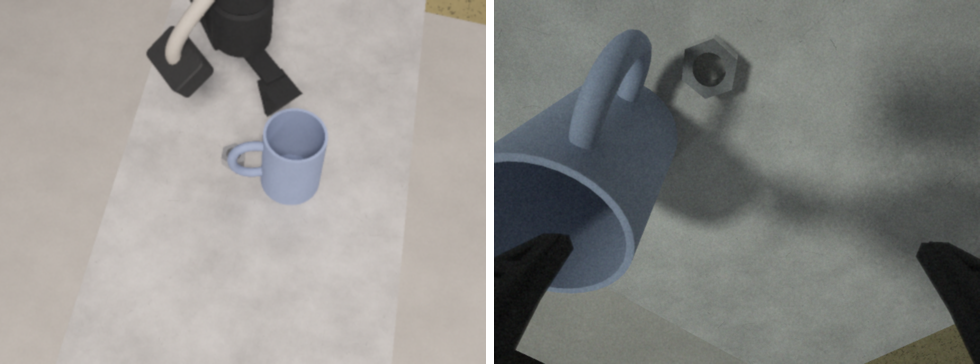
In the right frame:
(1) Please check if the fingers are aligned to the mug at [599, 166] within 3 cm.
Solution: no
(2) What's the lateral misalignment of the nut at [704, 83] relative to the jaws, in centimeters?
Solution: 2.1 cm left
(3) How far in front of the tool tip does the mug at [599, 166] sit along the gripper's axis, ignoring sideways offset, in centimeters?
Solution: 3.2 cm
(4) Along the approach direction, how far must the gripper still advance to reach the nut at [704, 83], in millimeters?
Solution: 105 mm
